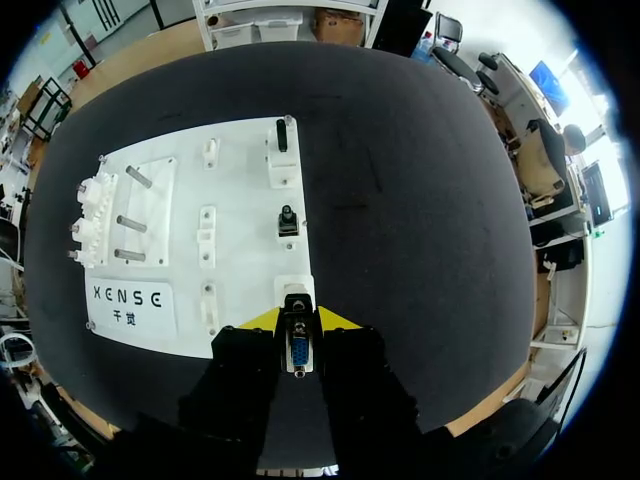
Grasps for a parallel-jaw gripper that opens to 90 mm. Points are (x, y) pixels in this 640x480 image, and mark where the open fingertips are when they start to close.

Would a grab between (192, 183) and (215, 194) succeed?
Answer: No

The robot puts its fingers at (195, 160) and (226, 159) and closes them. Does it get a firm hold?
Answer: Yes

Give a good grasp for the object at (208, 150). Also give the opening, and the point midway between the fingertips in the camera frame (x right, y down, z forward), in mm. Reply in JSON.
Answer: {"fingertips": [[198, 151], [226, 154]], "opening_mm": 35, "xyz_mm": [-103, -86, 198]}

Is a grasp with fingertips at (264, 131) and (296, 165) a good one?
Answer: Yes

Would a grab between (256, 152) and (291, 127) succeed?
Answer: Yes

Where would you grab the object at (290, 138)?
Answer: [[266, 148], [300, 146]]

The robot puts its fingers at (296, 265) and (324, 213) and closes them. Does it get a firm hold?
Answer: No

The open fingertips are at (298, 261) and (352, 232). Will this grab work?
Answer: No

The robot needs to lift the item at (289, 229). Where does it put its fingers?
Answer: [[265, 225], [310, 225]]

